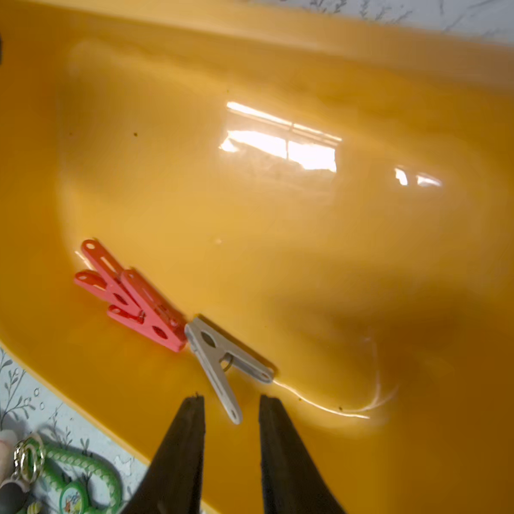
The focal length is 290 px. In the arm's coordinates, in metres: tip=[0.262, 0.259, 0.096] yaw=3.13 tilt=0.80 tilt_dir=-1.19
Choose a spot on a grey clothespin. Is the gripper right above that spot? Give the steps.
Grey clothespin: pixel (218, 356)
Going straight down, the gripper lands at: (279, 384)
Gap right in the image ≈ -0.031 m
Gap up in the image ≈ 0.013 m
Image right, in the arm's axes = (cos(yaw), sin(yaw)) = (cos(3.13), sin(3.13)) = (-1.000, 0.012)
Image up, in the arm's axes = (-sin(yaw), cos(yaw)) = (-0.012, -1.000)
Move = gap right × image right + gap up × image up = -0.031 × (-1.000, 0.012) + 0.013 × (-0.012, -1.000) = (0.031, -0.013) m
New position = tip + move = (0.262, 0.259) + (0.031, -0.013) = (0.293, 0.246) m
Distance to move = √(0.031² + (-0.013)²) = 0.034 m
Lined up (within 0.02 m)? 0.034 ≥ 0.02, so no
